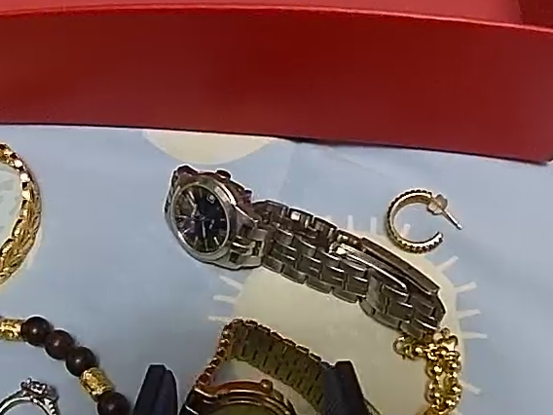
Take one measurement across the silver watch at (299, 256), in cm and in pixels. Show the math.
Actual span ≈ 8.0 cm
Opposite edges: (167, 195), (441, 323)
Span in the image = √((441 − 167)² + (323 − 195)²) = 302 px
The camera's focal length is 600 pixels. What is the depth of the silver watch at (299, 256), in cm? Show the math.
Depth = focal length × actual span ÷ span in the image = 600 × 8.0 ÷ 302 = 15.9 cm
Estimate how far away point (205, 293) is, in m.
0.16
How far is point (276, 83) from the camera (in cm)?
15.9
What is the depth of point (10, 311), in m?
0.16
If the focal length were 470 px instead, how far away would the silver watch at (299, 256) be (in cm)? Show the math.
Depth = focal length × actual span ÷ span in the image = 470 × 8.0 ÷ 302 = 12.5 cm
